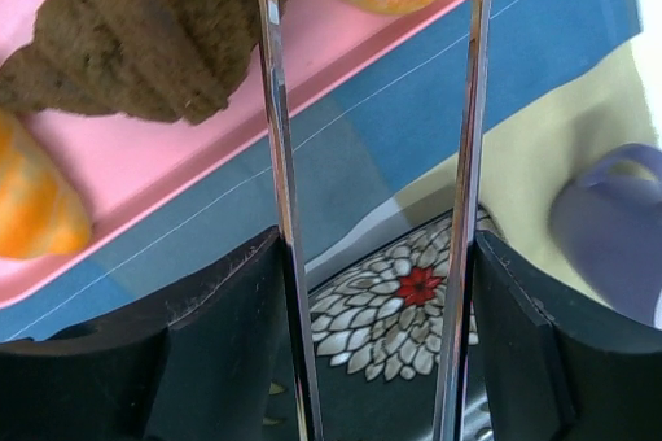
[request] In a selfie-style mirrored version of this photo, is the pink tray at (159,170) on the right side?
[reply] yes
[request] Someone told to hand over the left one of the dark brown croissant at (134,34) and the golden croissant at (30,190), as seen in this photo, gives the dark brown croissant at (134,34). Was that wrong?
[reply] yes
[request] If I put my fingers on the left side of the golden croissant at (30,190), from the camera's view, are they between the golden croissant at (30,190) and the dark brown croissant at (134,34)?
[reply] no
